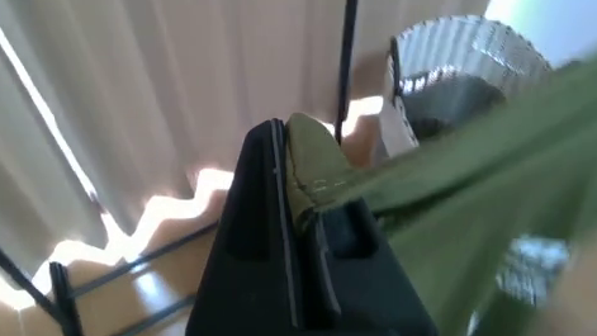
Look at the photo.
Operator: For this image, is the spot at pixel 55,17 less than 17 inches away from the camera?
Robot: No.
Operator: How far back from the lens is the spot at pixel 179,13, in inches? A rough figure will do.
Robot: In camera coordinates, the spot at pixel 179,13 has a depth of 31 inches.
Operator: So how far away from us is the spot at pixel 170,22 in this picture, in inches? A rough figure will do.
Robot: From the lens, the spot at pixel 170,22 is about 31 inches away.
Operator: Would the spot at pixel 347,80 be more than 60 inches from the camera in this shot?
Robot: No.
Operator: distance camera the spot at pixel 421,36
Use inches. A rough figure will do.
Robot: The spot at pixel 421,36 sits 38 inches from the camera.
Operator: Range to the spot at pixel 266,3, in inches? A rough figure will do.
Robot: The range from the camera to the spot at pixel 266,3 is 35 inches.
